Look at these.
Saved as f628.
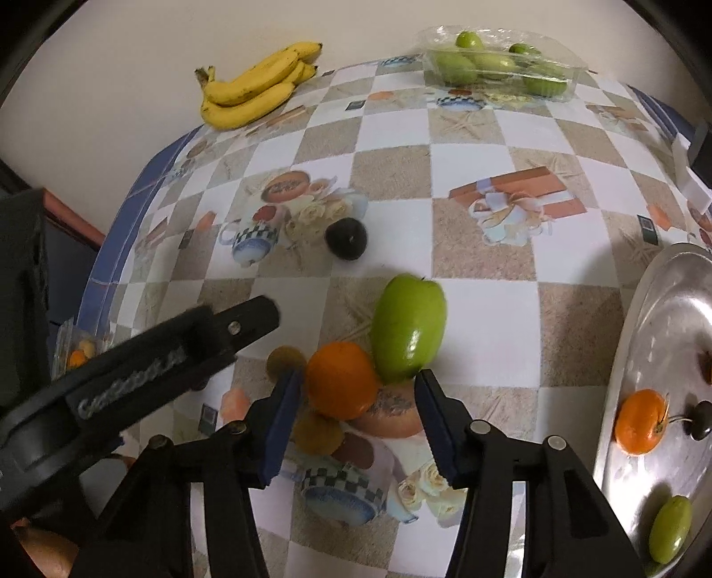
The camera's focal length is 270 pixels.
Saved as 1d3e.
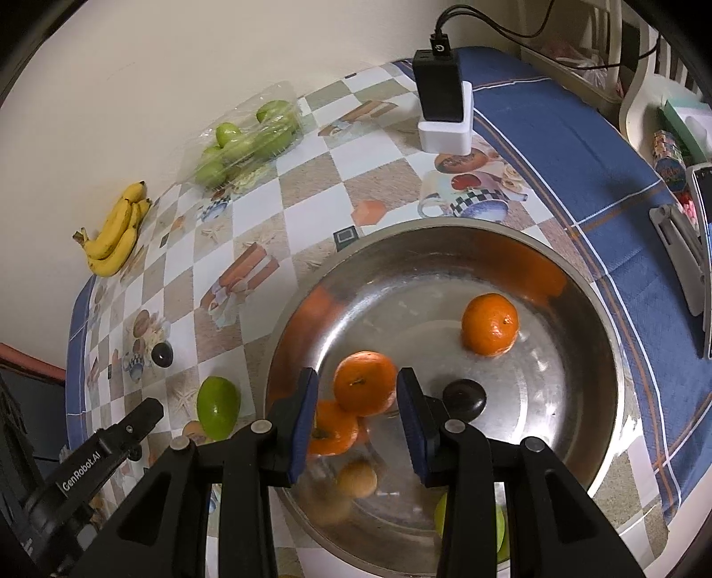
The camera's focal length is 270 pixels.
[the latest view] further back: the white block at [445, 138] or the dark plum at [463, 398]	the white block
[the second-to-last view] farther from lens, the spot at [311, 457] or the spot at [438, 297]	the spot at [311, 457]
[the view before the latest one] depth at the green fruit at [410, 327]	0.116 m
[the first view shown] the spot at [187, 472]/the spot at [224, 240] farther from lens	the spot at [224, 240]
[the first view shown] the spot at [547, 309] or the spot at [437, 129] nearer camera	the spot at [547, 309]
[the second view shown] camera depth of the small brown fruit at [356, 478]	0.146 m
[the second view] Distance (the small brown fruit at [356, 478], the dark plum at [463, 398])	0.082 m
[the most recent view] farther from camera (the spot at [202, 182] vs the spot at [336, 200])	the spot at [202, 182]
